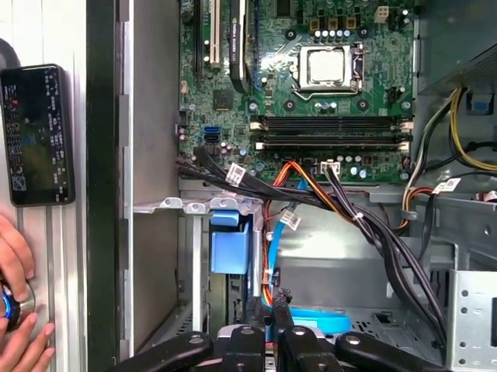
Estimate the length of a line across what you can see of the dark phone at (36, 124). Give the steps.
True span ≈ 16.4 cm
Endpoints: (31, 67), (44, 205)
Apparent span = √((44 - 31)² + (205 - 67)²) = 139 px
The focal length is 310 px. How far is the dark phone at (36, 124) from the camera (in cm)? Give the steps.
Distance from the camera = focal length × true span / apparent span = 310 × 16.4 / 139 = 36.6 cm
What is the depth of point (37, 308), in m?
0.384
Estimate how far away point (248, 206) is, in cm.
21.5
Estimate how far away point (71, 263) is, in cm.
37.7
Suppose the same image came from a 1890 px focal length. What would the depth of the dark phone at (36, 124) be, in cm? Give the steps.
Distance from the camera = focal length × true span / apparent span = 1890 × 16.4 / 139 = 223.0 cm
